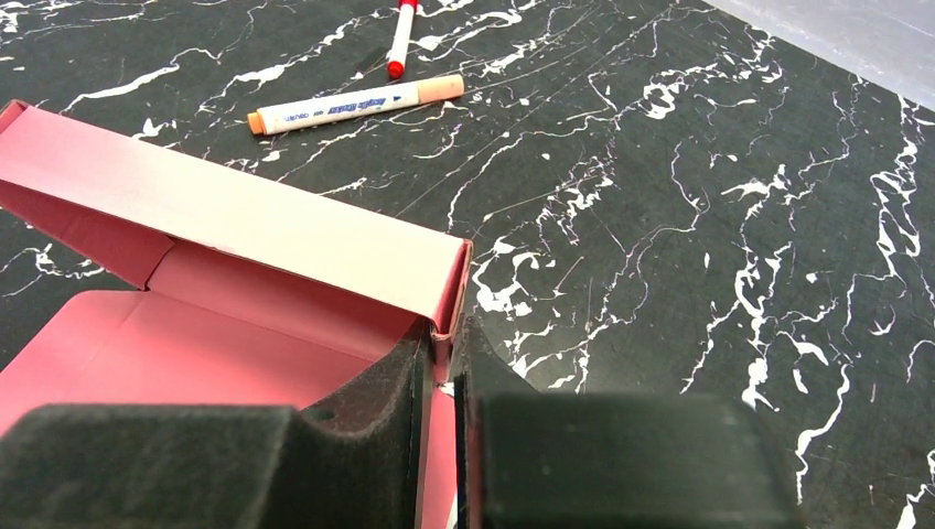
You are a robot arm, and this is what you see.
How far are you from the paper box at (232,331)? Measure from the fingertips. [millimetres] Around 89 millimetres, I'd say.
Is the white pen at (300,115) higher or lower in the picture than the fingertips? In the picture, the white pen at (300,115) appears higher than the fingertips.
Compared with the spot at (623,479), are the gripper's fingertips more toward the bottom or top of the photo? The gripper's fingertips are closer to the top edge than the spot at (623,479).
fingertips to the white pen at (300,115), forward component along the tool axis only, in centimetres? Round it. Looks like 14 centimetres.
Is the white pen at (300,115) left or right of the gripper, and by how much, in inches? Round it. Best guess: 3 inches left.
